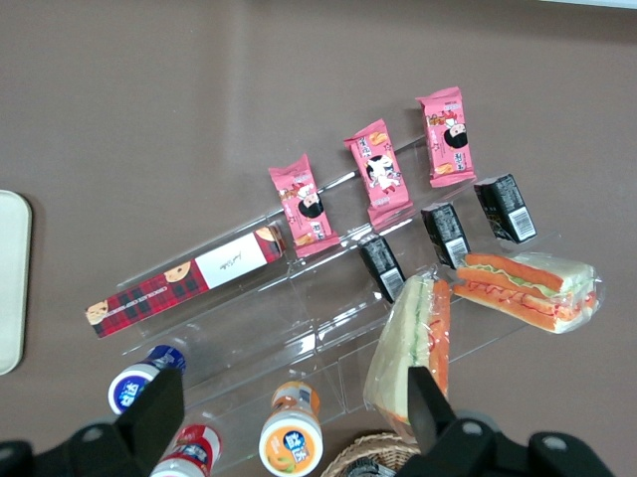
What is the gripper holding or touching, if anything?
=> The gripper doesn't appear to be holding anything.
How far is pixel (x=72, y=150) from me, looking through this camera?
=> 54.0 centimetres
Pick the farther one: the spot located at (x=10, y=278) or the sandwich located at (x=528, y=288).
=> the spot located at (x=10, y=278)
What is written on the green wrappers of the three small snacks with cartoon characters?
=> The wrappers are pink, not green.
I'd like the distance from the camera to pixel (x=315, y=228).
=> 48.5 centimetres
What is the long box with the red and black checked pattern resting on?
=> It is resting on the clear plastic tiered stand.
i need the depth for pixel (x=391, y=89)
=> 54.0 centimetres
